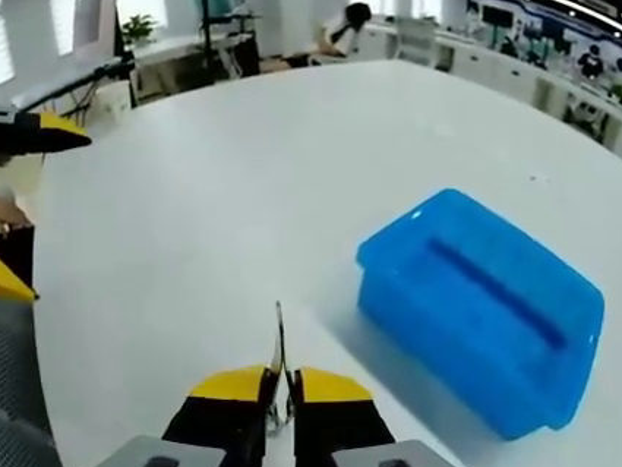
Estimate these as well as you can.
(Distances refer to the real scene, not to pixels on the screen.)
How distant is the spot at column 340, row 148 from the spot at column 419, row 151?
Best guess: 11.2 centimeters.
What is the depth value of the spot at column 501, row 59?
Roughly 185.0 centimeters from the viewpoint.
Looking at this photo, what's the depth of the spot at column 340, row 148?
It's roughly 40.0 centimeters from the lens.
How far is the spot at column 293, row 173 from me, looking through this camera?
Approximately 34.7 centimeters.
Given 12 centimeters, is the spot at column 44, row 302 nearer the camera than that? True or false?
False.
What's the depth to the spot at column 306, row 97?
That's 57.4 centimeters.
